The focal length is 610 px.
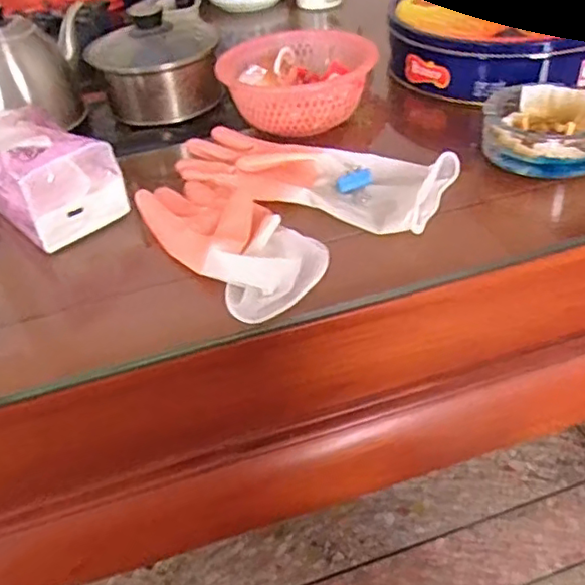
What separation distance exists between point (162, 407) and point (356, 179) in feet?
0.914

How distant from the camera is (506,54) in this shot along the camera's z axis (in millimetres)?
751

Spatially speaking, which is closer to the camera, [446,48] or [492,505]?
[446,48]

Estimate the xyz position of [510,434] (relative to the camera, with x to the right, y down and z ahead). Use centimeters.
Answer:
(23.6, 15.4, 66.0)

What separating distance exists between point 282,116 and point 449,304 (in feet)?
0.928

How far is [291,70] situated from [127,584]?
0.799 meters

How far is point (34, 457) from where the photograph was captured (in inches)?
20.25

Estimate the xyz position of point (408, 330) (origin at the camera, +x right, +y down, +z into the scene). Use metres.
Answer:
(0.104, 0.034, 0.547)

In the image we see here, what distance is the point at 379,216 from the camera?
0.559 metres

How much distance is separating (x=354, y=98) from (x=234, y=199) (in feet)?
0.720

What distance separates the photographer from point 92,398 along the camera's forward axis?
481 millimetres

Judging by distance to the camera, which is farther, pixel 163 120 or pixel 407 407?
pixel 163 120

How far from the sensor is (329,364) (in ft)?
1.794

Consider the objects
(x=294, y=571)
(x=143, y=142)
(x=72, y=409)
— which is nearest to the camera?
(x=72, y=409)

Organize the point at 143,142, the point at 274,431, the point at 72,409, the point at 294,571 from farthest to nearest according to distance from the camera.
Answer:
the point at 294,571 → the point at 143,142 → the point at 274,431 → the point at 72,409

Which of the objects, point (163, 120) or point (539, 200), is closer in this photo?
point (539, 200)

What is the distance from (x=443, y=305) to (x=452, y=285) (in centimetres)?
2.0

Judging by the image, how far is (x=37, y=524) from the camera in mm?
558

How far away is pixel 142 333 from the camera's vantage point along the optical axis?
697 millimetres

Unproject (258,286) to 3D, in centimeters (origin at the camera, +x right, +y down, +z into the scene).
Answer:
(-2.6, -0.4, 47.6)

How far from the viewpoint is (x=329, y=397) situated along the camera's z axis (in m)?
0.574

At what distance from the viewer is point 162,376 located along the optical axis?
0.495 metres

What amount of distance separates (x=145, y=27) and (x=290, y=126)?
23.9 cm
